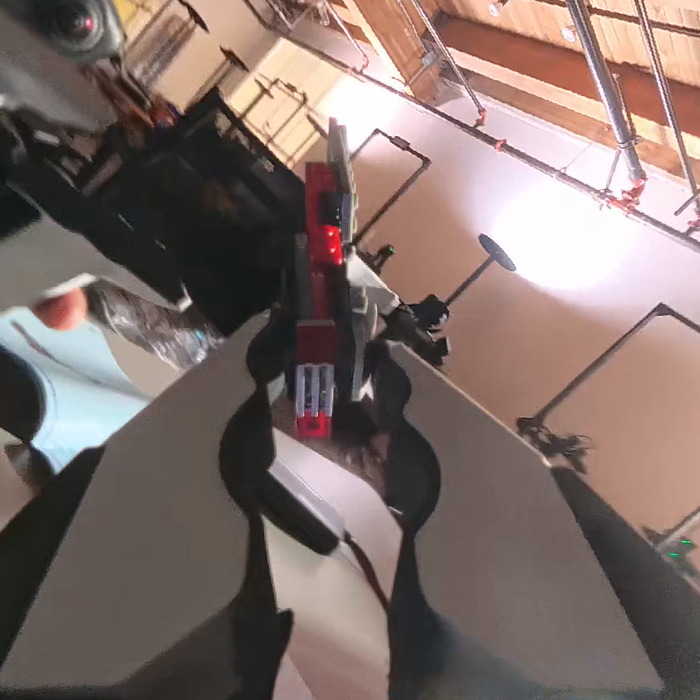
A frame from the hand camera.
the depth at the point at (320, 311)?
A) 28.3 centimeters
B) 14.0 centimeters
B
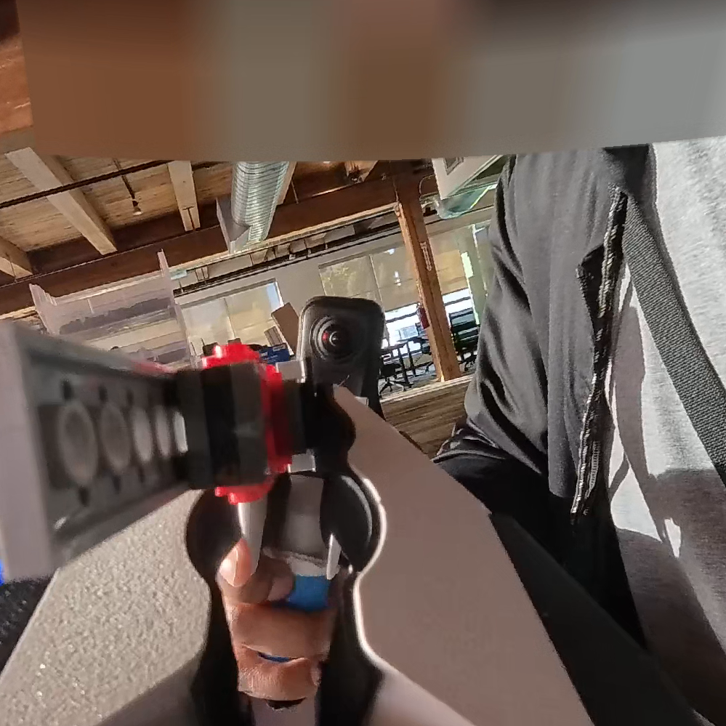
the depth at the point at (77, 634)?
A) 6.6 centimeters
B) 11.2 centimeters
A
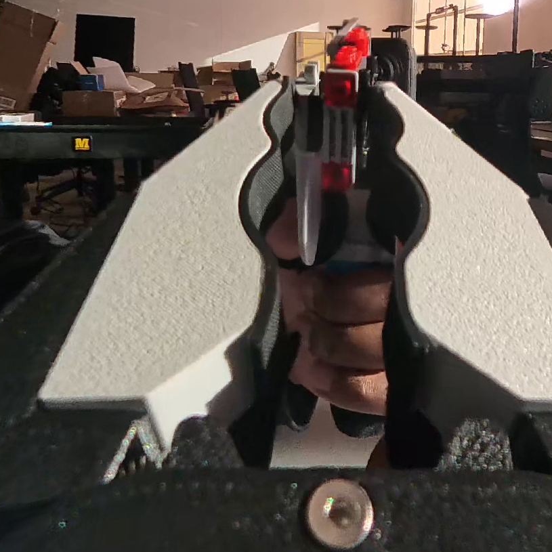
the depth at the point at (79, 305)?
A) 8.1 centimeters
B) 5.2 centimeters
A
